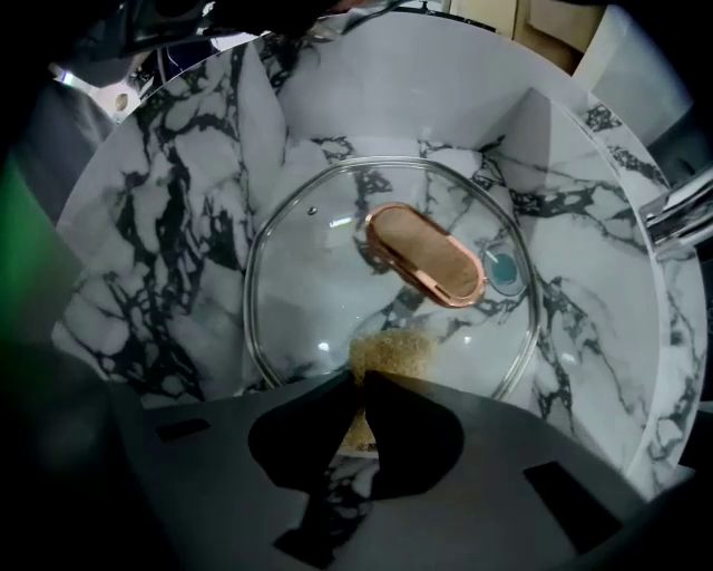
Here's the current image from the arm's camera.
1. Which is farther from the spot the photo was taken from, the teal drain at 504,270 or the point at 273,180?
It's the point at 273,180.
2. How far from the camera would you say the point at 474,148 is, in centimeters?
18.7 cm, roughly.
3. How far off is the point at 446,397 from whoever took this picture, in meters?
0.062 m, roughly.
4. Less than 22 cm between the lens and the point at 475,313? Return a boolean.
true
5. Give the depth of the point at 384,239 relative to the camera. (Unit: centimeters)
8.6 cm, roughly.
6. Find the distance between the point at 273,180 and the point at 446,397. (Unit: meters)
Somewhere around 0.267 m.
